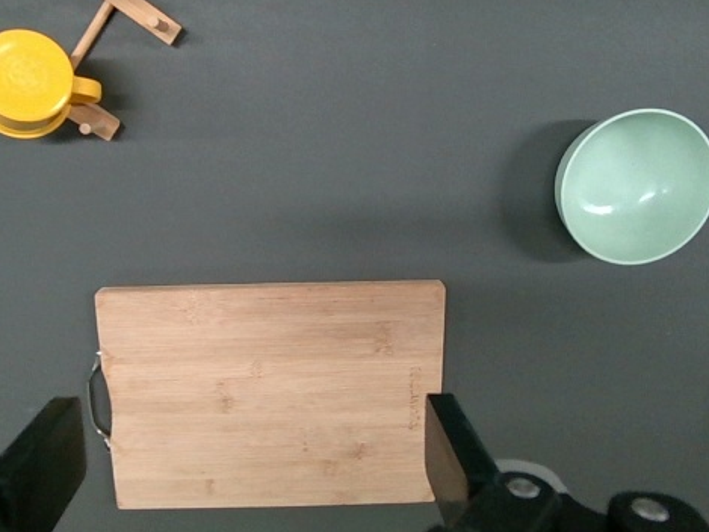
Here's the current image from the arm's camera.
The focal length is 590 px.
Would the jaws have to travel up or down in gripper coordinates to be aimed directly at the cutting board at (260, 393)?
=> down
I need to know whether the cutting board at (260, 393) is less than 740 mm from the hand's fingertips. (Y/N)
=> Y
